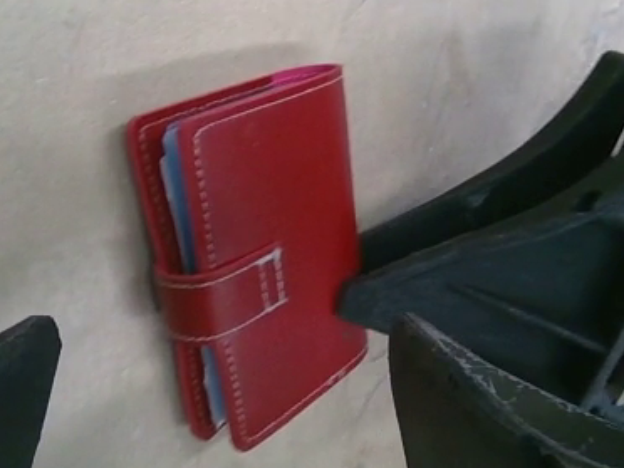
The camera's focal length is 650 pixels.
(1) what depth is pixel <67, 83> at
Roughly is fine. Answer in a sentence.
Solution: Measured from the camera, pixel <67, 83> is 0.16m away.
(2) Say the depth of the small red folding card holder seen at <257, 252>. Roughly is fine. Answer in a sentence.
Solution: From the lens, the small red folding card holder seen at <257, 252> is about 0.18m away.
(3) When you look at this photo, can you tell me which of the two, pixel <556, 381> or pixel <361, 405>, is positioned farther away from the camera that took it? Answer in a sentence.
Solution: Comparing how far pixel <556, 381> and pixel <361, 405> are from the camera, the farther is pixel <361, 405>.
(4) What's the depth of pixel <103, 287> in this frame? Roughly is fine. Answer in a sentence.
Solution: The distance between the lens and pixel <103, 287> is 0.18m.
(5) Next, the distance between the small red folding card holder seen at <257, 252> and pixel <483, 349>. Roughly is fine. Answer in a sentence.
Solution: The 3D distance between the small red folding card holder seen at <257, 252> and pixel <483, 349> comes to 0.08m.
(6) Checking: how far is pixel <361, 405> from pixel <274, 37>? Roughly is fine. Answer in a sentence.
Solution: distance from pixel <361, 405> to pixel <274, 37> is roughly 0.15m
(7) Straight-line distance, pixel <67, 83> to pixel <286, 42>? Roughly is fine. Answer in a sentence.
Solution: The distance separating pixel <67, 83> and pixel <286, 42> is roughly 0.08m.
